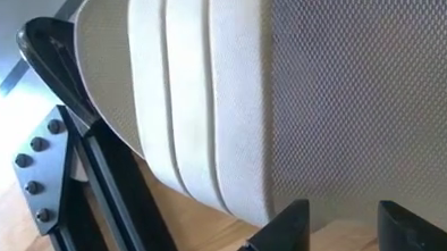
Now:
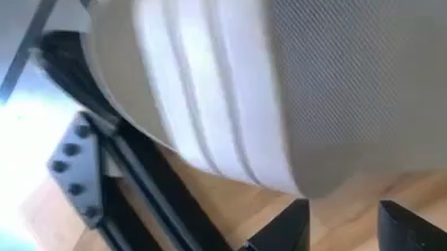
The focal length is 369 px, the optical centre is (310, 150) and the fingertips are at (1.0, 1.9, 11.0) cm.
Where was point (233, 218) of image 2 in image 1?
[199, 247]
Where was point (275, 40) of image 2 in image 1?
[270, 45]
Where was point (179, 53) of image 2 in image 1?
[164, 49]
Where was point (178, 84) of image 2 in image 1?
[160, 82]
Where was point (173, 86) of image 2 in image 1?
[154, 84]
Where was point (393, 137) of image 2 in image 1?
[387, 181]
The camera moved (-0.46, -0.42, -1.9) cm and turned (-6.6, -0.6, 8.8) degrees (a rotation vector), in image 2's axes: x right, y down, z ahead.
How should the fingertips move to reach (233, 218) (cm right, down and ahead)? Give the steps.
Match in image 1: (199, 247)
Lens distortion: small
Corrected for the turn = (199, 247) rotated by (6.6, 0.6, -8.8) degrees = (218, 218)
Parallax in x = 218 - 233 = -15 px
Pixels from centre = 218 - 310 = -92 px
Depth = (focal length * move right - pixels from centre * move ahead) / parallax = (369 * (-0.46) - (-92) * (-1.9)) / (-15) = (-169.74 - 174.8) / (-15) = -344.54 / (-15) = 23.0 cm
Right of the camera = (x - centre x) * depth / focal length = (233 - 310) * 23.0 / 369 = -4.8 cm
Down from the camera = (y - centre y) * depth / focal length = (218 - 150) * 23.0 / 369 = 4.2 cm
From the fingertips = (right, down, depth) - fingertips = (-4.8, 4.2, 23.0) - (1.0, 1.9, 11.0) = (-5.8, 2.3, 12.0) cm
Is that point where the fingertips would close? no
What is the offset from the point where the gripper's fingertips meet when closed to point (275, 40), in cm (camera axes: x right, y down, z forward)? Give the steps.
Match in image 1: (270, 45)
Lens distortion: small
Corrected for the turn = (270, 45) rotated by (6.6, 0.6, -8.8) degrees = (253, 5)
Parallax in y = 5 - 40 = -35 px
Pixels from centre = 5 - 150 = -145 px
Depth = (focal length * move down - pixels from centre * move ahead) / parallax = (369 * (-0.42) - (-145) * (-1.9)) / (-35) = (-154.98 - 275.5) / (-35) = -430.48 / (-35) = 12.3 cm
Right of the camera = (x - centre x) * depth / focal length = (275 - 310) * 12.3 / 369 = -1.2 cm
Down from the camera = (y - centre y) * depth / focal length = (40 - 150) * 12.3 / 369 = -3.7 cm
From the fingertips = (right, down, depth) - fingertips = (-1.2, -3.7, 12.3) - (1.0, 1.9, 11.0) = (-2.2, -5.6, 1.3) cm
Is that point where the fingertips would close? no
